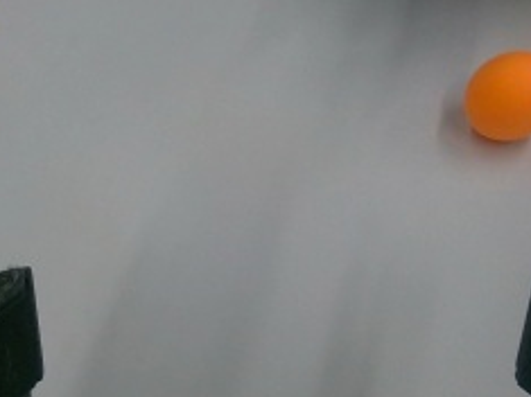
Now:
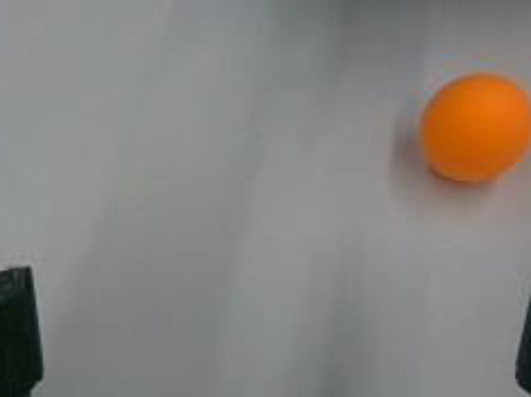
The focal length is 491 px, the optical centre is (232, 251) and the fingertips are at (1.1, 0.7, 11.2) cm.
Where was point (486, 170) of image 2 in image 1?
[520, 130]
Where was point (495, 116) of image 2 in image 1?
[528, 84]
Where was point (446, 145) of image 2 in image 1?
[486, 110]
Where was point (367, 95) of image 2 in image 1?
[421, 75]
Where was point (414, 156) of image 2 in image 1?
[459, 121]
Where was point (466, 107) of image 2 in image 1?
[503, 78]
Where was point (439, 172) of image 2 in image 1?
[480, 133]
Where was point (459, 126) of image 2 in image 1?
[497, 94]
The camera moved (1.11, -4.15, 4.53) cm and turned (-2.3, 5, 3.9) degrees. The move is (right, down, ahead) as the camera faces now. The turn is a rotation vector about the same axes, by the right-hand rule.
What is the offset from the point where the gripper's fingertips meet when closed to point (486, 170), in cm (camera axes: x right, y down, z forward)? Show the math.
Match in image 1: (520, 130)
Lens distortion: small
With the camera's turn undone = (520, 130) rotated by (2.3, -5, -3.9) degrees = (459, 97)
Parallax in y = 97 - 170 = -73 px
Pixels from centre = 97 - 251 = -154 px
Depth = (focal length * move down - pixels from centre * move ahead) / parallax = (491 * (-4.15) - (-154) * 4.53) / (-73) = (-2037.65 - (-697.62)) / (-73) = -1340.03 / (-73) = 18.4 cm
Right of the camera = (x - centre x) * depth / focal length = (486 - 232) * 18.4 / 491 = 9.5 cm
Down from the camera = (y - centre y) * depth / focal length = (170 - 251) * 18.4 / 491 = -3.0 cm
Offset = (right, down, depth) - fingertips = (9.5, -3.0, 18.4) - (1.1, 0.7, 11.2) = (8.4, -3.7, 7.2) cm
Is that point where the fingertips would close? no
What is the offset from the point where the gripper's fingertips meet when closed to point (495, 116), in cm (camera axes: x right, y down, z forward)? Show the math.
Match in image 1: (528, 84)
Lens distortion: small
With the camera's turn undone = (528, 84) rotated by (2.3, -5, -3.9) degrees = (464, 52)
Parallax in y = 52 - 116 = -64 px
Pixels from centre = 52 - 251 = -199 px
Depth = (focal length * move down - pixels from centre * move ahead) / parallax = (491 * (-4.15) - (-199) * 4.53) / (-64) = (-2037.65 - (-901.47)) / (-64) = -1136.18 / (-64) = 17.8 cm
Right of the camera = (x - centre x) * depth / focal length = (495 - 232) * 17.8 / 491 = 9.5 cm
Down from the camera = (y - centre y) * depth / focal length = (116 - 251) * 17.8 / 491 = -4.9 cm
Offset = (right, down, depth) - fingertips = (9.5, -4.9, 17.8) - (1.1, 0.7, 11.2) = (8.4, -5.6, 6.6) cm
Is that point where the fingertips would close? no
